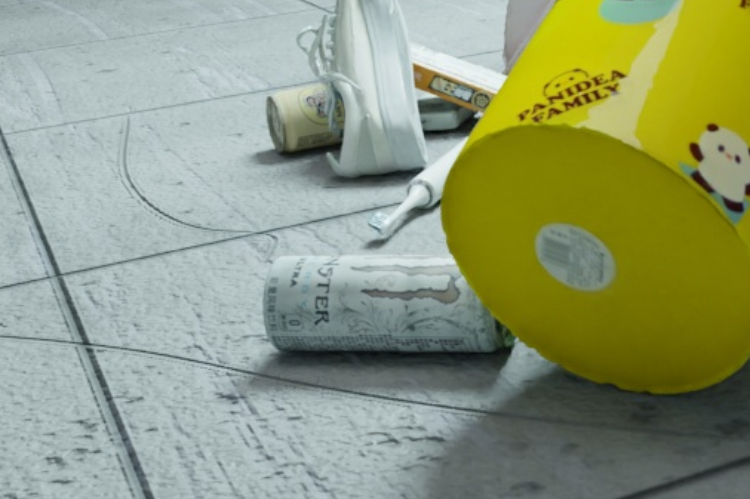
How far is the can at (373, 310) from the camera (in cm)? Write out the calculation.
Edges: (265, 329), (507, 329)
Real size parallel to the image plane ≈ 14.5 cm
Apparent size = 507 − 265 = 242 px
Focal length ≈ 1360 px
Depth = focal length × real size / apparent size = 1360 × 14.5 / 242 = 81.5 cm
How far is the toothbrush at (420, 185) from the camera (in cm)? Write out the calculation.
Edges: (370, 226), (467, 140)
Real size parallel to the image plane ≈ 10.5 cm
Apparent size = √((467 − 370)² + (226 − 140)²) = 130 px
Depth = focal length × real size / apparent size = 1360 × 10.5 / 130 = 109.8 cm
